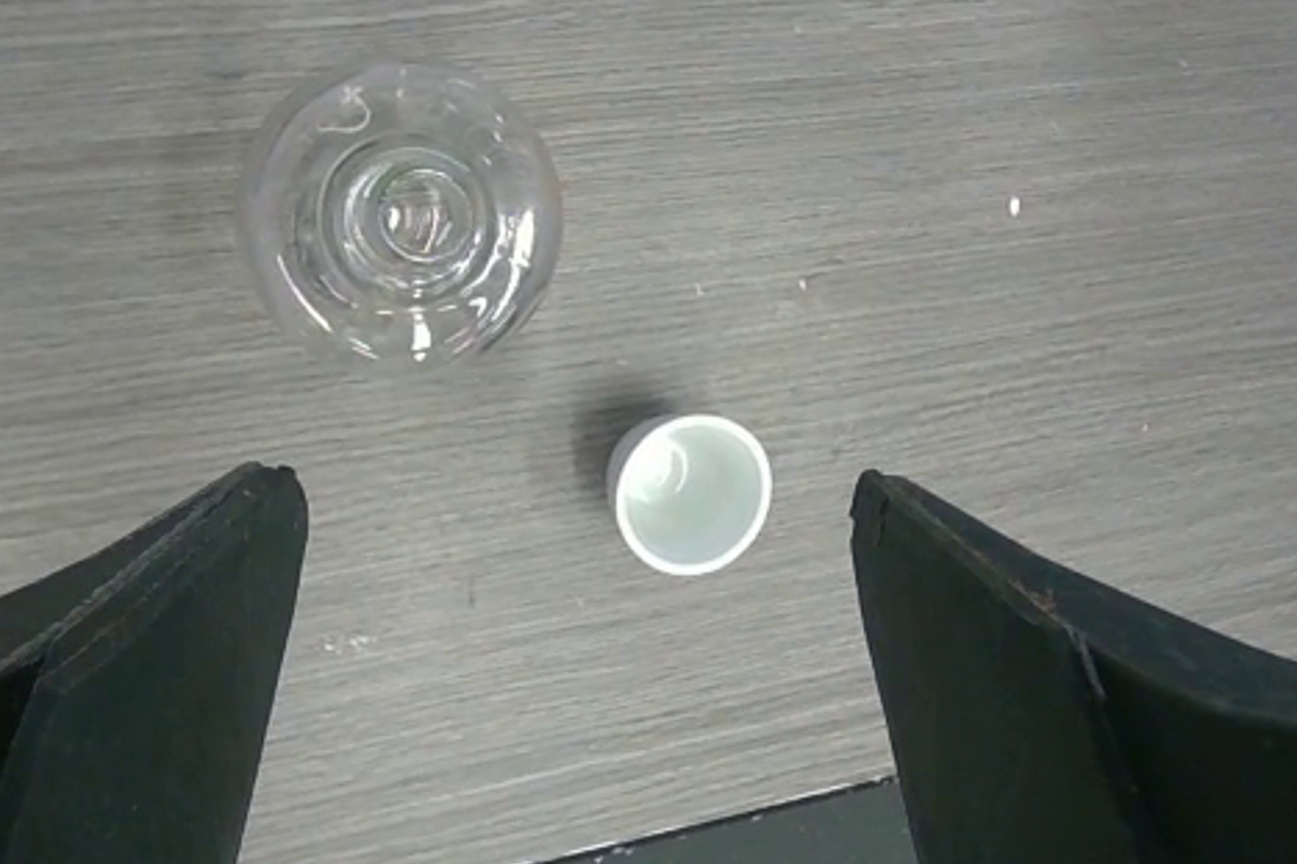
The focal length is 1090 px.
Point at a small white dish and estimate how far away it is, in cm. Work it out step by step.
Location: (687, 473)
Opposite edges: (690, 415), (690, 573)
Size in the image = 573 − 415 = 158 px
Real size ≈ 4.5 cm
Distance from the camera = focal length × real size ÷ size in the image = 1090 × 4.5 ÷ 158 = 31.0 cm
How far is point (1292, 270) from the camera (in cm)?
39.6
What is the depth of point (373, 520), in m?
0.317
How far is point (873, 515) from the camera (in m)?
0.136
